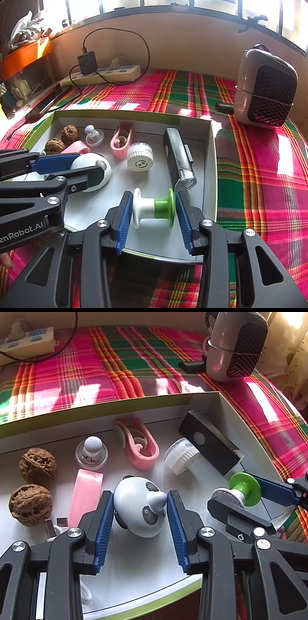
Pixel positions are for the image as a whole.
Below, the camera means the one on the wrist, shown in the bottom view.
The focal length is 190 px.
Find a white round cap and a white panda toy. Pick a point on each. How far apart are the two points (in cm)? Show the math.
White round cap: pixel (181, 455), depth ≈ 14.3 cm
White panda toy: pixel (136, 503), depth ≈ 11.1 cm
Difference in the image plane ≈ 4.3 cm
Depth difference = 14.3 - 11.1 = 3.2 cm
Straight-line distance = sqrt(difference in the image plane^2 + depth difference^2) = sqrt(4.3^2 + 3.2^2) = 5.4 cm
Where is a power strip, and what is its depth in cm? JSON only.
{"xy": [10, 347], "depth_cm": 22.1}
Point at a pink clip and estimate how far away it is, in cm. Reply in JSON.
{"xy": [140, 443], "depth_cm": 15.6}
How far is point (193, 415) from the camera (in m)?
0.168
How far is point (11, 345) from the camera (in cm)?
22.4
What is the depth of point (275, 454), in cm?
20.3
